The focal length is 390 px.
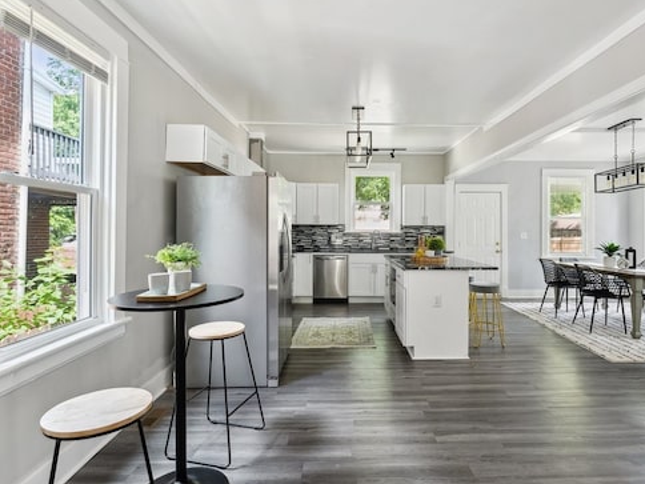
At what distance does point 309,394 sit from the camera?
10.1ft

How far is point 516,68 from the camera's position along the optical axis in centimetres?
321

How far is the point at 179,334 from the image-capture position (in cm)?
192

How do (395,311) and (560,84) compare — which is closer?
(560,84)

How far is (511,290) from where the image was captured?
7079 millimetres

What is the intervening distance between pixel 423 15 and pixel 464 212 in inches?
205

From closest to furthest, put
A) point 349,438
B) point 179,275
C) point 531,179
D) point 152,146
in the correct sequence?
1. point 179,275
2. point 349,438
3. point 152,146
4. point 531,179

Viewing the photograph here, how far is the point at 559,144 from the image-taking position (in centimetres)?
576

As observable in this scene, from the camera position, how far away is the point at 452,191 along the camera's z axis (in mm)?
6669

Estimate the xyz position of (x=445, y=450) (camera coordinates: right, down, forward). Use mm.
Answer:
(729, 1217, 2265)

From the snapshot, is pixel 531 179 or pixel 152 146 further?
pixel 531 179

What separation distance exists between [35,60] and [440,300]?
3526mm

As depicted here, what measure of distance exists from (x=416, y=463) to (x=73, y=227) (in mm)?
2354

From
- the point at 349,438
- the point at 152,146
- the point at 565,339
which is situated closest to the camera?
the point at 349,438

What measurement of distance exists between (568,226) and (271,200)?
21.1 ft

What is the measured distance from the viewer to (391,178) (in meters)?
7.06

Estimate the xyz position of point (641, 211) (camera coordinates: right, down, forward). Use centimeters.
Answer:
(583, -56, 658)

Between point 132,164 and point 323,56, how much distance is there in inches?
66.1

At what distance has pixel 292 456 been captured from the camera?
227 cm

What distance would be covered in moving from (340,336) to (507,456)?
101 inches

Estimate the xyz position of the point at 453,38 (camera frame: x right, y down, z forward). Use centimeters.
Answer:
(97, -151, 272)

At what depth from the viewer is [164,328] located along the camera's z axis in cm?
329

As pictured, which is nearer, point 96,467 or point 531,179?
point 96,467
